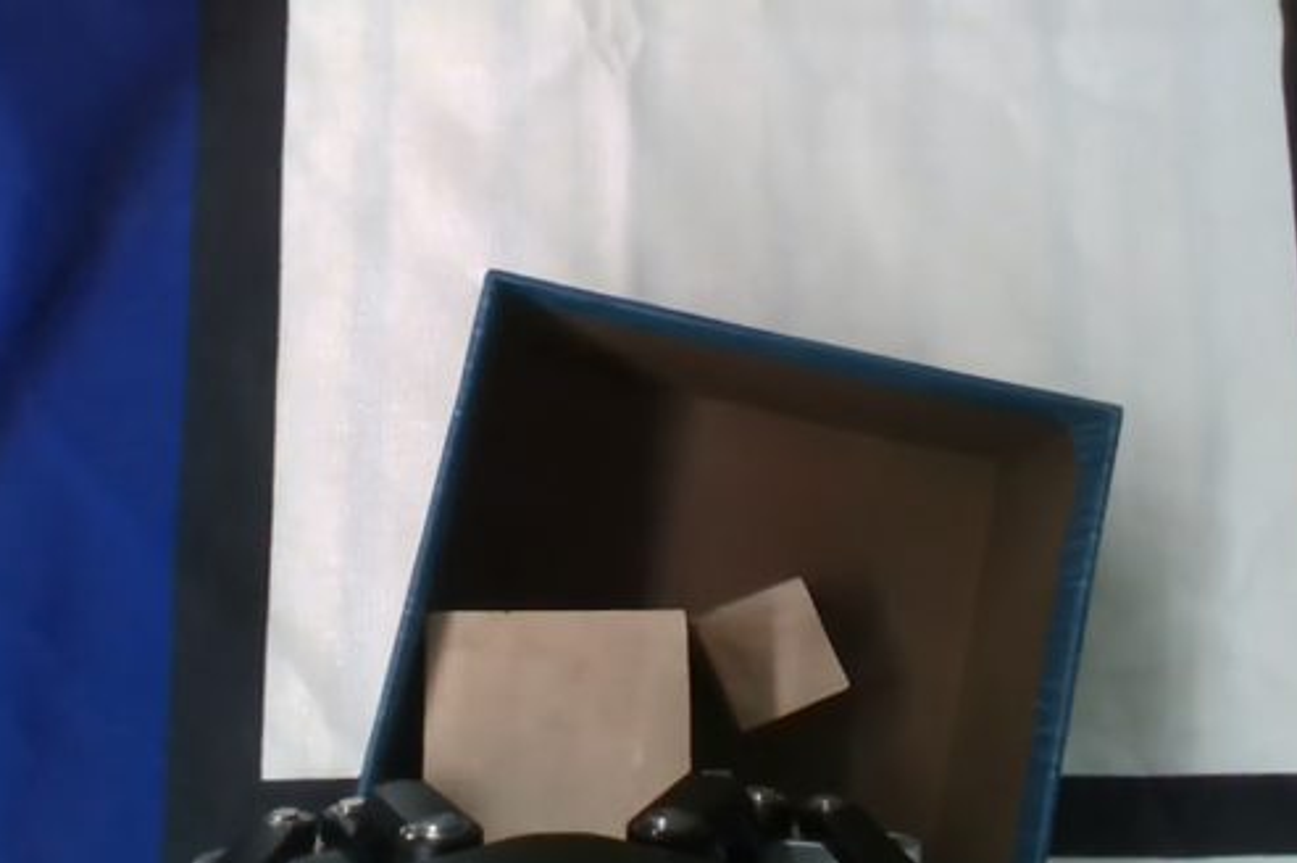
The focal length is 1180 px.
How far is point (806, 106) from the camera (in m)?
0.352
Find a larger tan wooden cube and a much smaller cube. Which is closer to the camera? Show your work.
Larger tan wooden cube: at (548, 698), depth ≈ 26.5 cm
Much smaller cube: at (774, 653), depth ≈ 29.8 cm
Comparison: 26.5 < 29.8
Answer: larger tan wooden cube
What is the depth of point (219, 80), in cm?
35.2
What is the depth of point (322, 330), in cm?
34.2
